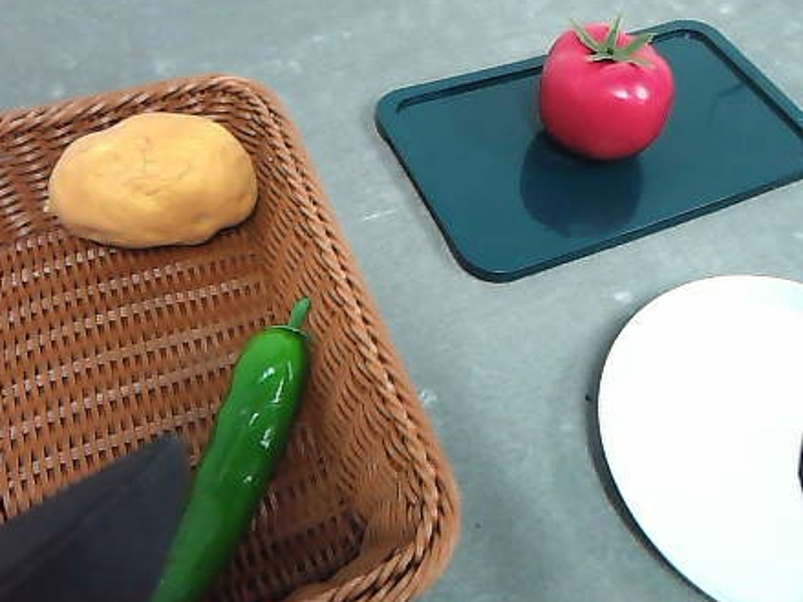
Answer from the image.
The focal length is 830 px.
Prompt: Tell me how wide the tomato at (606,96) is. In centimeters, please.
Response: approx. 8 cm

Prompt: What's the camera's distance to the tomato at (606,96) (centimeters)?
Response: approx. 48 cm

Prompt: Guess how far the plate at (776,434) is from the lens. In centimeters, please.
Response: approx. 41 cm

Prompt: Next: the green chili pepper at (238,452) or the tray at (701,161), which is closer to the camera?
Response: the green chili pepper

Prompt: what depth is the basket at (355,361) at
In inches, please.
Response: approx. 14 in

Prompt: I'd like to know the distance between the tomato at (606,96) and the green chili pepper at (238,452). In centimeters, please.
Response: approx. 28 cm

